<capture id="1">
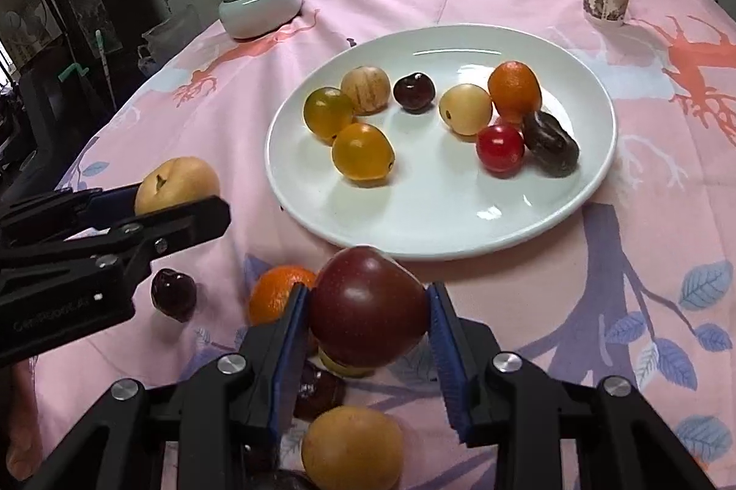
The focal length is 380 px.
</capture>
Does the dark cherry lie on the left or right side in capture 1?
Left.
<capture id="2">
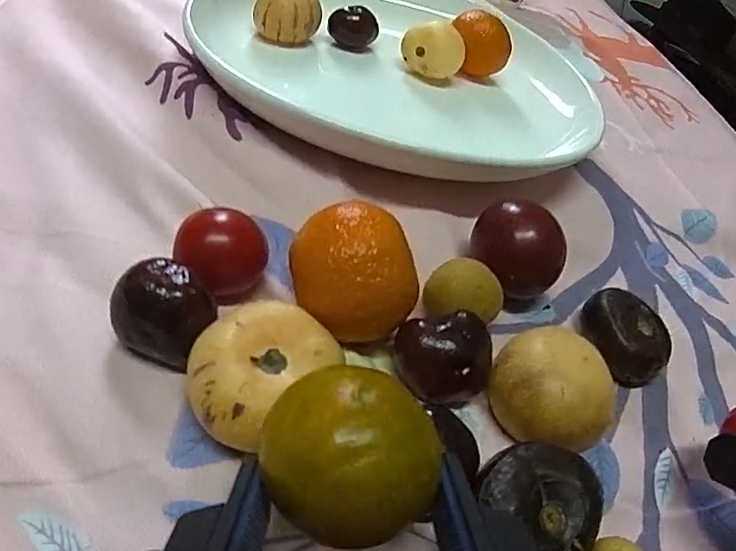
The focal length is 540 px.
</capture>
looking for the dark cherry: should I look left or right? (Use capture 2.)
Left.
